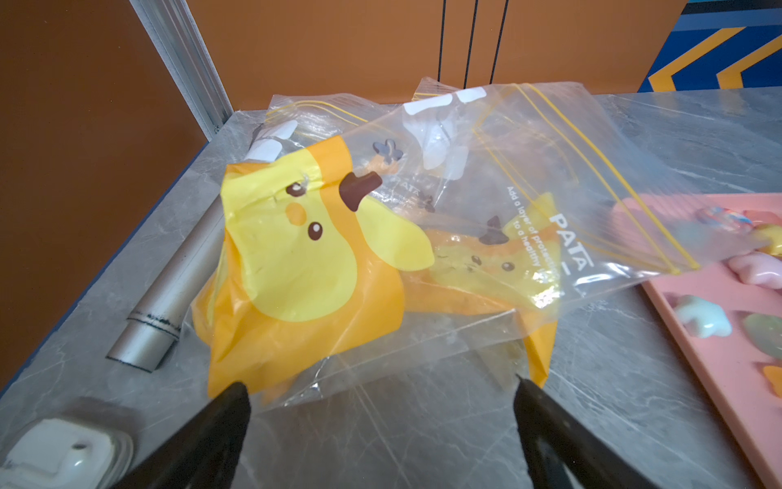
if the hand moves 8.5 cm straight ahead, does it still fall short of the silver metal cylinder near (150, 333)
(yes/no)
no
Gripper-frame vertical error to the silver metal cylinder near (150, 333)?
down by 3.0 cm
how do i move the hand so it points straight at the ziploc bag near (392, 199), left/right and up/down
right by 0.5 cm, up by 4.1 cm
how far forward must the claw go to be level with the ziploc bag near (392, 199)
7.5 cm
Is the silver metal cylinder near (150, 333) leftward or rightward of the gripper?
left
